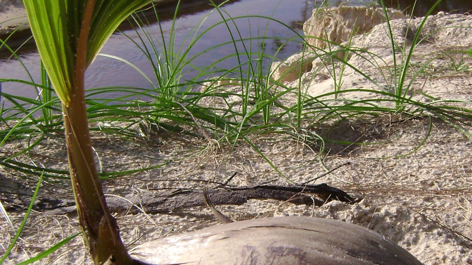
The physical length of the dark piece of wood located at [222, 197] comes to roughly 339 mm.
The estimated depth of the dark piece of wood located at [222, 197] from the camera is 804 mm.
